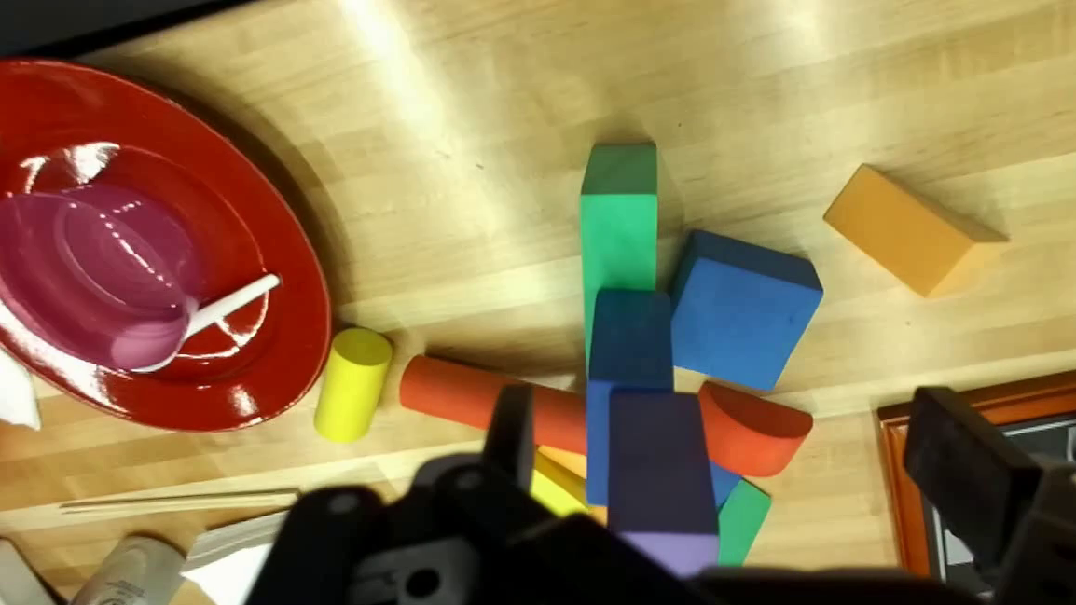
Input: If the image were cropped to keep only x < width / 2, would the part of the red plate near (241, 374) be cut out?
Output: no
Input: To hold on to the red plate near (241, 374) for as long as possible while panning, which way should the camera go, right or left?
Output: left
